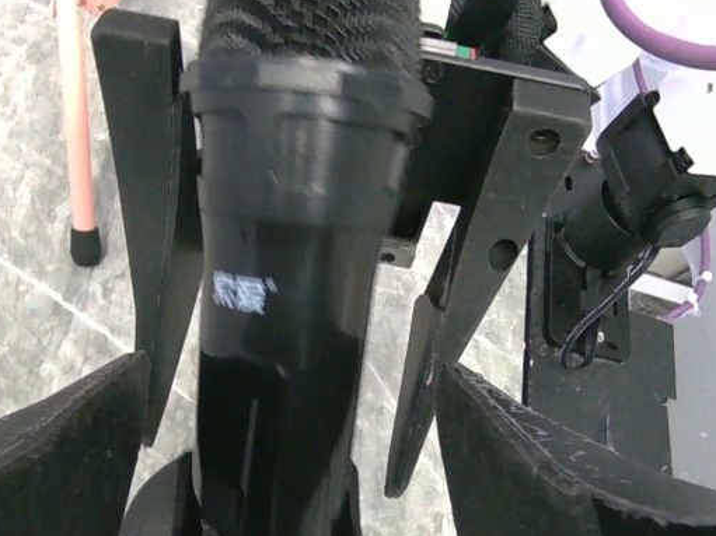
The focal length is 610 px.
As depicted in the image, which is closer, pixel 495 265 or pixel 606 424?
pixel 495 265

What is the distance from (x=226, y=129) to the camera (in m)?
0.109

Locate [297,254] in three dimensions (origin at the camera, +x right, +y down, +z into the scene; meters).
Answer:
(-0.011, -0.002, 0.111)

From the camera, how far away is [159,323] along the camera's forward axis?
0.173 meters

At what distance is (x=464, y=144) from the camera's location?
17.6cm

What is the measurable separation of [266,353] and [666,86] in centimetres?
36.6

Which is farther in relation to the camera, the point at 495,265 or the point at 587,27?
the point at 587,27

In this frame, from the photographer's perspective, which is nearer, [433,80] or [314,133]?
[314,133]

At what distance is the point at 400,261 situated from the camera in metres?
0.244

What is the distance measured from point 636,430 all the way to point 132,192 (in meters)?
0.418

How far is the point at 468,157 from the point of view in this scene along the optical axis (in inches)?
7.04

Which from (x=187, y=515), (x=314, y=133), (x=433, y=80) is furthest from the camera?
(x=433, y=80)

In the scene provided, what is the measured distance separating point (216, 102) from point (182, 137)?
0.058 metres

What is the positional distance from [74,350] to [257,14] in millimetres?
324

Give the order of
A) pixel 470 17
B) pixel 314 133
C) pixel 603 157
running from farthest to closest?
pixel 603 157 → pixel 470 17 → pixel 314 133

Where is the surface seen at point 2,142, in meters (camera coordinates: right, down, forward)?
(-0.257, -0.091, 0.423)

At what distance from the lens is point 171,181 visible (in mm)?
166

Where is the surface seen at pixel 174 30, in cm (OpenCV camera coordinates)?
(-4.6, -5.9, 15.1)

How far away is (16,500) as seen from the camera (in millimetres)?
80

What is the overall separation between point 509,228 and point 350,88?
0.079m

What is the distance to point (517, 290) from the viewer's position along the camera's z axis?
48.9cm

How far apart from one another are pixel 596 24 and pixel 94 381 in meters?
0.231

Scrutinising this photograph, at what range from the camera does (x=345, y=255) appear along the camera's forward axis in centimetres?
11.4
